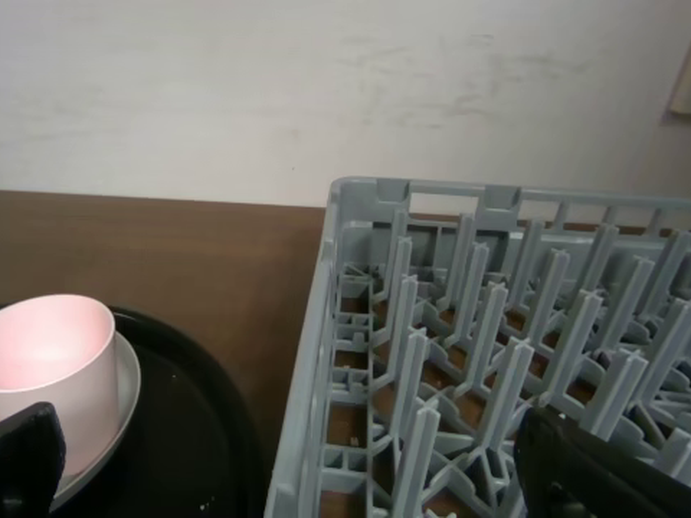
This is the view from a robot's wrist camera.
<question>Moving the pink cup seen at (35, 353) the greatest distance sideways to touch a side border, which border, right or left, would it touch?</question>
<answer>right</answer>
<question>Dragging the pink cup seen at (35, 353) to the left in the image: away from the centre or toward the centre?</question>
<answer>away from the centre</answer>
